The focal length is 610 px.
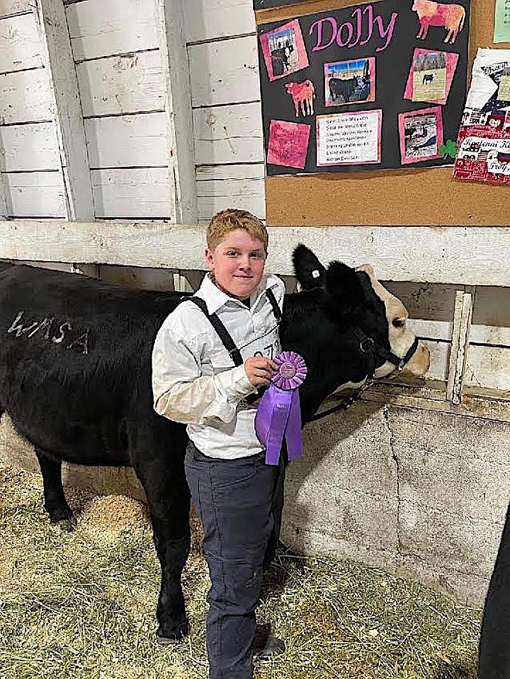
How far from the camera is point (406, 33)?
2324 mm

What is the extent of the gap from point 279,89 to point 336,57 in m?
0.30

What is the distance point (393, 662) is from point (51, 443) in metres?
1.67

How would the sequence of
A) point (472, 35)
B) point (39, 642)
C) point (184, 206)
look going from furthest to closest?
point (184, 206) → point (39, 642) → point (472, 35)

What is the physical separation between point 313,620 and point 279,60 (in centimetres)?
243

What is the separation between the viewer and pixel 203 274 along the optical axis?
125 inches

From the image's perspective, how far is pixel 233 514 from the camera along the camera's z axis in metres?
1.95

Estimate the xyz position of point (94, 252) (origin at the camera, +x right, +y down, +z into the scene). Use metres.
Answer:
(-0.88, -0.47, 3.34)

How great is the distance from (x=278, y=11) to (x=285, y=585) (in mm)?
2558

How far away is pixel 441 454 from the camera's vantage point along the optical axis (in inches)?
103

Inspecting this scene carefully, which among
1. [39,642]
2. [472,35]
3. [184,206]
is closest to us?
[472,35]

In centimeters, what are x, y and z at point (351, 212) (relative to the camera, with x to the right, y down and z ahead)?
(41, -54, 262)

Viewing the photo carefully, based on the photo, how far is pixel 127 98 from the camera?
10.9ft

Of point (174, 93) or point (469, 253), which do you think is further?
point (174, 93)

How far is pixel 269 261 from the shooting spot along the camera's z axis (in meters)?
2.81

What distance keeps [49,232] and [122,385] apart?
1485mm

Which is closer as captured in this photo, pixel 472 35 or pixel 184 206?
pixel 472 35

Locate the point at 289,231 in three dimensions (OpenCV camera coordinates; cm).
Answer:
(15, -48, 273)

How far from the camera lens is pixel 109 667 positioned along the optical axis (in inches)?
97.1

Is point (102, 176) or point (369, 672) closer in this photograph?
point (369, 672)

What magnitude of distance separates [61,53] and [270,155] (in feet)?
4.77

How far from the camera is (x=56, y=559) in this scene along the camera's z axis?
3178 millimetres

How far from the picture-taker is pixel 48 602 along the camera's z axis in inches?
112
